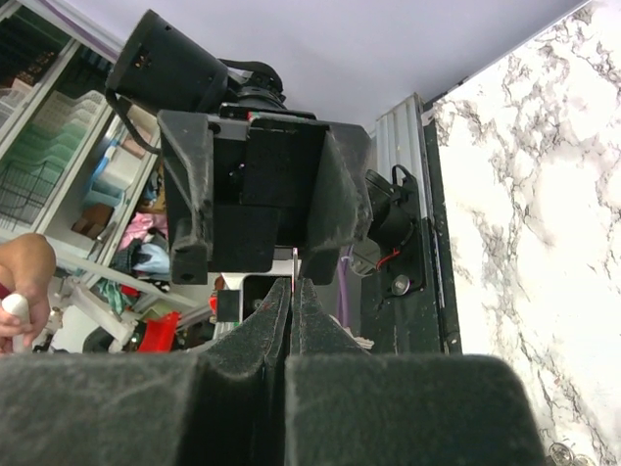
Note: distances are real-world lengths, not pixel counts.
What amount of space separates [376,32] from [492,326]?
0.484 meters

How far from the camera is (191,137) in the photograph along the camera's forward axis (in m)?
0.151

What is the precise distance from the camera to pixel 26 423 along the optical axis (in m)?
0.030

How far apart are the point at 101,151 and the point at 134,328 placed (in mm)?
1572

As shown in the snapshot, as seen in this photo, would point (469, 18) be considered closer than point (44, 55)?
Yes

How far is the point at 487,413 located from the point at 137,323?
1.130 m

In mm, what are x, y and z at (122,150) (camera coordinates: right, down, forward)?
(-1090, -481, 2225)

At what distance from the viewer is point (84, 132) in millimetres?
2140

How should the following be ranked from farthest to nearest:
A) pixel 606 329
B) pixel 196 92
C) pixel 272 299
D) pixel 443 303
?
1. pixel 443 303
2. pixel 606 329
3. pixel 196 92
4. pixel 272 299

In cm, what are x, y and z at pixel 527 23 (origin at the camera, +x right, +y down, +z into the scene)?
(33.3, -32.1, 58.3)

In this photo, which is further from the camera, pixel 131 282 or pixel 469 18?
pixel 131 282

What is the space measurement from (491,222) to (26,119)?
2.177m

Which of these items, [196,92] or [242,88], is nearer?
[196,92]

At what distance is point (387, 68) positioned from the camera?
67.3cm

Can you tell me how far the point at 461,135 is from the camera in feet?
1.899

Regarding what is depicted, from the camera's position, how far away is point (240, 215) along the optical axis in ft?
0.703

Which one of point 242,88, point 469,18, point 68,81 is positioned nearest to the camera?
point 242,88

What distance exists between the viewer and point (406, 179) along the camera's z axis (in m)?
0.624

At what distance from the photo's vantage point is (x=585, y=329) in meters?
0.350

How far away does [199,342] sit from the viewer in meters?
0.959

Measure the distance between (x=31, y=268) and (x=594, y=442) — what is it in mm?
976

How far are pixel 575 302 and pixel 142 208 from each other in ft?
7.232

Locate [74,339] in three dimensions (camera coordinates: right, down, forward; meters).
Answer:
(-1.239, 0.559, 2.005)
